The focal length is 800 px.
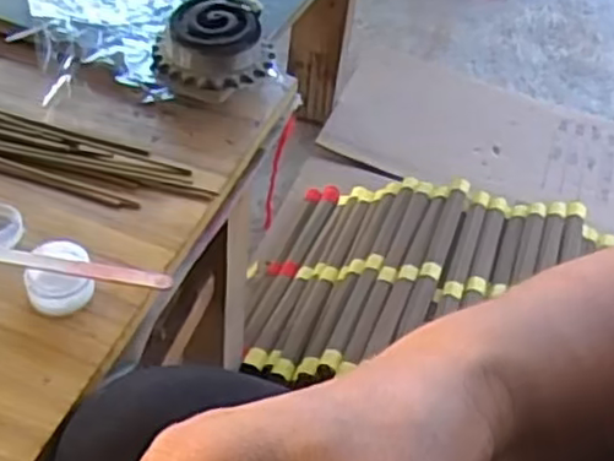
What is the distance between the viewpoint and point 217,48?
550 millimetres

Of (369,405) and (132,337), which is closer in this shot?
(369,405)

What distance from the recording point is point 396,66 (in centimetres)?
136.2

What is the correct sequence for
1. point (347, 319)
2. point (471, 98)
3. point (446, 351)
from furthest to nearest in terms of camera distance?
point (471, 98) > point (347, 319) > point (446, 351)

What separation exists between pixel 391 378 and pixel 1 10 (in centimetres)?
52.8

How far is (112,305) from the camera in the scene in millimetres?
450

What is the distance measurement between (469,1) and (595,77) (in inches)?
11.26

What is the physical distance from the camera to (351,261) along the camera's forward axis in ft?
3.075

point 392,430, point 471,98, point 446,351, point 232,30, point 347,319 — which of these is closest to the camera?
point 392,430

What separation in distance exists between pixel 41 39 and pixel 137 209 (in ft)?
0.592

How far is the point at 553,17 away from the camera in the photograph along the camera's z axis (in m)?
1.501

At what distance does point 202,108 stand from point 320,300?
384mm

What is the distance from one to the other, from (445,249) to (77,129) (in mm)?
492

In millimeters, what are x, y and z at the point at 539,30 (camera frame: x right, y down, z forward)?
(425, -367, 1471)

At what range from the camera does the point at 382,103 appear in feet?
4.125

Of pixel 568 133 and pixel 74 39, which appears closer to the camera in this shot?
pixel 74 39

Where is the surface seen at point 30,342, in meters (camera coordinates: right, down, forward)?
(-0.149, 0.060, 0.429)

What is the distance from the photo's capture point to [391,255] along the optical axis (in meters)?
0.916

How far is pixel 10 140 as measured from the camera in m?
0.530

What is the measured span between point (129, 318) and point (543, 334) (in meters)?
0.265

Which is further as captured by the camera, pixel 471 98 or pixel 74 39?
pixel 471 98

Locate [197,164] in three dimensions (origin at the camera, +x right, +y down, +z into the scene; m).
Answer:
(-0.074, -0.044, 0.537)

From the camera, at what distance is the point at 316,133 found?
1237mm
